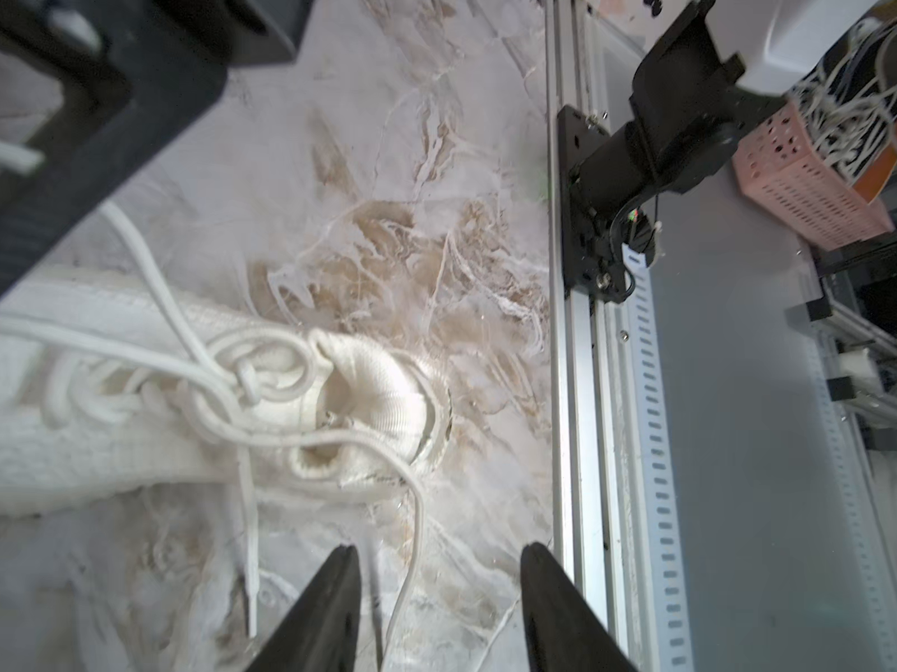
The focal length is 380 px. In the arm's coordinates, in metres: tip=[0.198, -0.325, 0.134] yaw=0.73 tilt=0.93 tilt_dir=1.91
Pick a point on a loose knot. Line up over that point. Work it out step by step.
Loose knot: pixel (250, 378)
Where the gripper would land: (337, 532)
Offset right in the picture ≈ -0.051 m
Offset up in the picture ≈ 0.051 m
Picture right, in the arm's axes = (cos(yaw), sin(yaw)) = (cos(0.73), sin(0.73)) = (0.745, 0.667)
Picture up, in the arm's axes = (-sin(yaw), cos(yaw)) = (-0.667, 0.745)
Move = offset right × picture right + offset up × picture up = -0.051 × (0.745, 0.667) + 0.051 × (-0.667, 0.745) = (-0.072, 0.004) m
New position = tip + move = (0.198, -0.325) + (-0.072, 0.004) = (0.126, -0.321) m
Length of the move = √((-0.072)² + 0.004²) = 0.072 m
Lined up before the move (within 0.02 m)? 0.072 ≥ 0.02, so no
